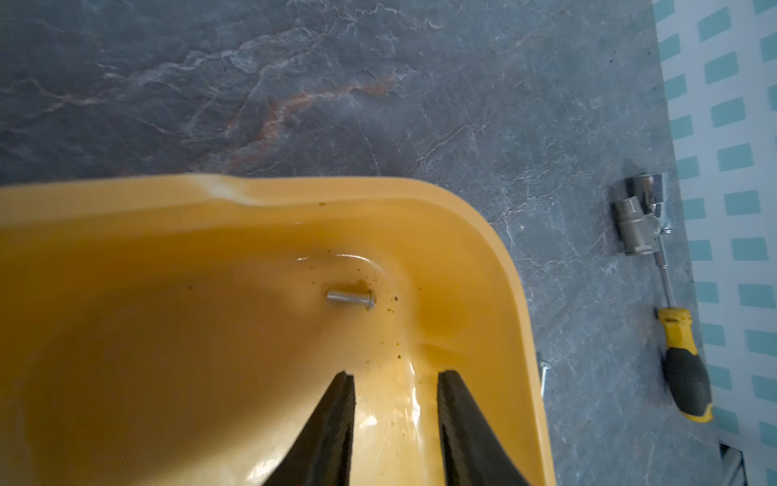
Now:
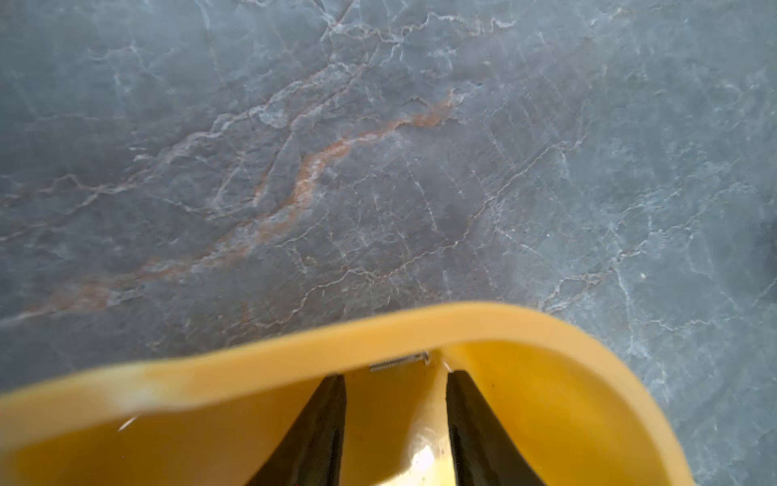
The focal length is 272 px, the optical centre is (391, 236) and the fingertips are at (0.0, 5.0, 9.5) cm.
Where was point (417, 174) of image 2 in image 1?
[366, 131]
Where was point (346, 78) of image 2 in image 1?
[308, 42]
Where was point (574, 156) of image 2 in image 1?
[480, 136]
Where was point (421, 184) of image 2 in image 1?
[369, 140]
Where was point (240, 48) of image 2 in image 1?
out of view
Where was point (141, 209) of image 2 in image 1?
[113, 123]
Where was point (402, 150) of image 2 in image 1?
[354, 110]
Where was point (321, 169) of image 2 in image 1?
[286, 115]
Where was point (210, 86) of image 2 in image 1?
[182, 23]
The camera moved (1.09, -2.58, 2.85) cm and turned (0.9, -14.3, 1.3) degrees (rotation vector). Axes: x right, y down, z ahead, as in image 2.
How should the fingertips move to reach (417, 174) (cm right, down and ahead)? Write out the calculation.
Match in image 1: (366, 131)
Lens distortion: small, but non-square pixels can throw off triangulation
Depth ≈ 11.9 cm
Right of the camera ≈ 1.1 cm
Down from the camera ≈ -2.5 cm
Offset = (right, down, depth) − fingertips = (1.1, -2.5, 11.9) − (0.0, 5.0, 9.5) = (1.1, -7.5, 2.4) cm
Is that point where the fingertips would close? no
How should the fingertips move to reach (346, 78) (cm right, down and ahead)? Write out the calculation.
Match in image 1: (308, 42)
Lens distortion: small
Corrected for the turn = (308, 42) rotated by (-0.9, 14.3, -1.3) degrees = (375, 58)
Shift in x = 375 − 346 = 29 px
Pixels from centre = 375 − 391 = -16 px
Depth = (focal length × move right − pixels from centre × move ahead) ÷ shift = (272 × 1.09 − (-16) × 2.85) ÷ 29 = (296.48 − (-45.6)) ÷ 29 = 342.08 ÷ 29 = 11.8 cm
Right of the camera ≈ -2.0 cm
Down from the camera ≈ -6.4 cm
Offset = (right, down, depth) − fingertips = (-2.0, -6.4, 11.8) − (0.0, 5.0, 9.5) = (-2.0, -11.4, 2.3) cm
Is that point where the fingertips would close? no
